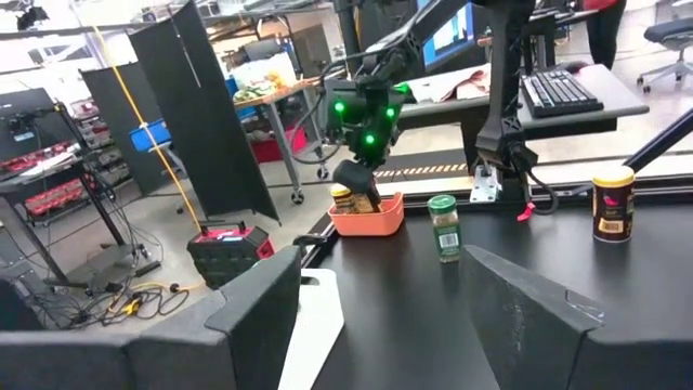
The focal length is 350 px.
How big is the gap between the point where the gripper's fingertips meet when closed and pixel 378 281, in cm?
50.8

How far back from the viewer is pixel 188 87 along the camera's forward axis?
2.784 meters

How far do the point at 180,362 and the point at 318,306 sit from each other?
20.28 inches

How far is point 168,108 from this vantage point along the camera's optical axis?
9.889ft

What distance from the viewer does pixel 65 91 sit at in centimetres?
432.5

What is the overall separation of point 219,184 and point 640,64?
4.602m

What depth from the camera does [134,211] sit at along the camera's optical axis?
434.3 centimetres

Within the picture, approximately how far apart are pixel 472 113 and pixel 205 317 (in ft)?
3.362

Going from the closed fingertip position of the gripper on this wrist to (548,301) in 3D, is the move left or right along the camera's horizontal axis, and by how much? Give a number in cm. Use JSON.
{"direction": "right", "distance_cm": 2.9}

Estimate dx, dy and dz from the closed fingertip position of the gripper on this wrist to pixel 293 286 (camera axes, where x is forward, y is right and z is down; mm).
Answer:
(-16, -25, 5)

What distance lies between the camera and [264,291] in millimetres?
73

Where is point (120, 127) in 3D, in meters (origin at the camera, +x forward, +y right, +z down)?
(4.129, -2.715, -0.841)

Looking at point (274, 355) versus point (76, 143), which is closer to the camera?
point (274, 355)

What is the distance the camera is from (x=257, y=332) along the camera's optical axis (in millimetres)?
69

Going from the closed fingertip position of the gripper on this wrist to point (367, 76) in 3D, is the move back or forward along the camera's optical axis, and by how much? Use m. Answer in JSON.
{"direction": "forward", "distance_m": 0.415}

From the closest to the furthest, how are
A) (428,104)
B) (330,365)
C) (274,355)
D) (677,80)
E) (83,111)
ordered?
(274,355) < (330,365) < (428,104) < (677,80) < (83,111)

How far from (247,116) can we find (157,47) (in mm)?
1276

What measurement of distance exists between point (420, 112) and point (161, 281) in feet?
7.866

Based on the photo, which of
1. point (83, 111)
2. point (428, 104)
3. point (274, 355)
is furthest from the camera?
point (83, 111)

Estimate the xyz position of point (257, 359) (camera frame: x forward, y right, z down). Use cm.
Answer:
(7.0, -1.9, 3.2)

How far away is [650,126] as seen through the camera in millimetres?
2737

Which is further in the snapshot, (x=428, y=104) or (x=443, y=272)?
(x=428, y=104)

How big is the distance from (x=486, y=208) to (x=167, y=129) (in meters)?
3.209

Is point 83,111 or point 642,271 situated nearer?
point 642,271

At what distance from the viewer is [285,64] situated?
10.292 feet

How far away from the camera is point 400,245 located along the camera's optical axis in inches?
26.72

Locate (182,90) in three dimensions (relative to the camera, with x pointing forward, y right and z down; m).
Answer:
(2.837, -1.359, -0.875)
